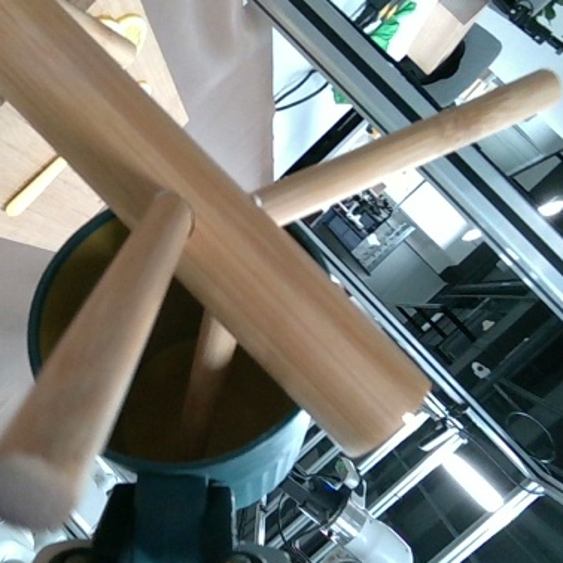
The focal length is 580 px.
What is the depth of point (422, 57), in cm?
168.8
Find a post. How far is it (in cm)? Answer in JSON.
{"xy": [175, 210], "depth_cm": 11.6}
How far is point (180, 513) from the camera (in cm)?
13.2
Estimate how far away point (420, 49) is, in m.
1.661
